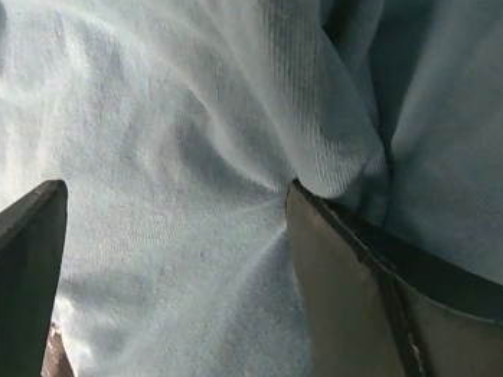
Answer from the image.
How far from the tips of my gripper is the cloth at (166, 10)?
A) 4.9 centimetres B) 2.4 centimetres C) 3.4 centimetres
A) 4.9 centimetres
